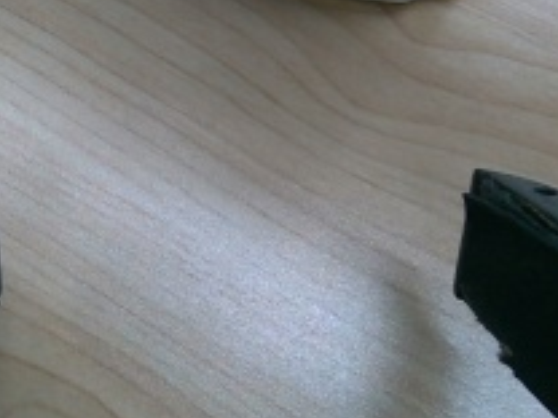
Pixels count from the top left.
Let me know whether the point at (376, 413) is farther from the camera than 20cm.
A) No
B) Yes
A) No
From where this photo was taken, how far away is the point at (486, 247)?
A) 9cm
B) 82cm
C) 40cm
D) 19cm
A) 9cm
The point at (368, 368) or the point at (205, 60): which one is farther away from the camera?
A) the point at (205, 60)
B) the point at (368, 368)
A) the point at (205, 60)
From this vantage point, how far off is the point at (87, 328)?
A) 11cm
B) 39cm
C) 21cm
A) 11cm
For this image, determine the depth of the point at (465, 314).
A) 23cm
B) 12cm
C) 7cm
B) 12cm
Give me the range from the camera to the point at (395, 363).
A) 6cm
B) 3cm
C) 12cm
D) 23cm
C) 12cm
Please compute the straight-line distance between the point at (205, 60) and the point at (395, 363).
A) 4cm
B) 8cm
B) 8cm
